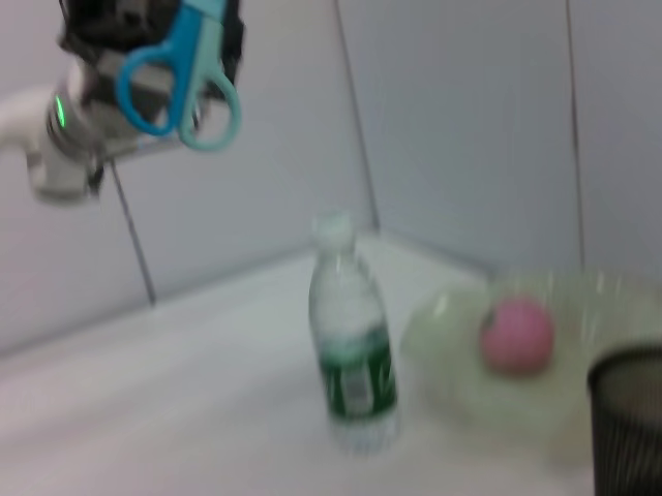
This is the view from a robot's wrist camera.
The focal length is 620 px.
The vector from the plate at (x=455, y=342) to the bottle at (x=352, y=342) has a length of 15.9 centimeters.
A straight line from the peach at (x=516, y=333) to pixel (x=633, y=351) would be 16.1 centimeters long.
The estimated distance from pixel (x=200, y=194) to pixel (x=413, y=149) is 31.1 centimeters.
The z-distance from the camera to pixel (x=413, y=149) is 84.1 centimeters.
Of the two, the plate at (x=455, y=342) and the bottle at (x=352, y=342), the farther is the plate.
